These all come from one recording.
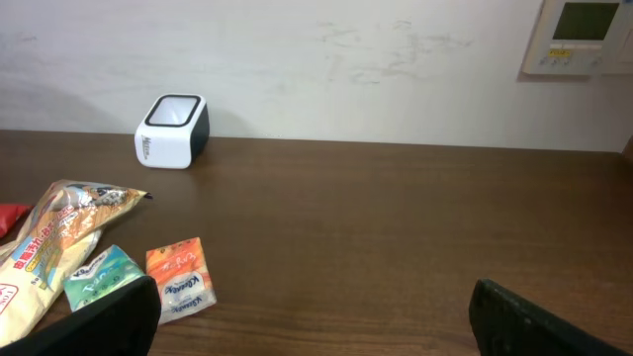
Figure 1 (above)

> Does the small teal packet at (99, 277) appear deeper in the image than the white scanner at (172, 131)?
nope
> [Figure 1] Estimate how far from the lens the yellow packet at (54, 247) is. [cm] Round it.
Looks like 30 centimeters.
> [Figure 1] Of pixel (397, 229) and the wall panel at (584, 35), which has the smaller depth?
Pixel (397, 229) is nearer the lens.
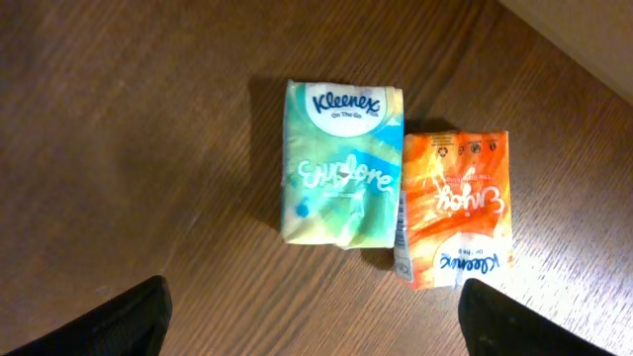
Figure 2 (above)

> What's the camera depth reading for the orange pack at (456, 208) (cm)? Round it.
Roughly 15 centimeters from the viewpoint.
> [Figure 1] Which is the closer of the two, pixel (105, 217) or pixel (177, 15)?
Pixel (105, 217), by the look of it.
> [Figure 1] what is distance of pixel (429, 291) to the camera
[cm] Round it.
Roughly 31 centimeters.
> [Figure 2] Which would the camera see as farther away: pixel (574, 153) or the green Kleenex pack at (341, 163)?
Pixel (574, 153) is further away.
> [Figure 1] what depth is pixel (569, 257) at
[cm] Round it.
I'd say 36 centimeters.
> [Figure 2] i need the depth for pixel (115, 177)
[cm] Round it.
It's 16 centimeters away.
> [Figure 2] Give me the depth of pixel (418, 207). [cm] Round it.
Maybe 15 centimeters.
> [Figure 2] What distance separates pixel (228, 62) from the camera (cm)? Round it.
About 17 centimeters from the camera.
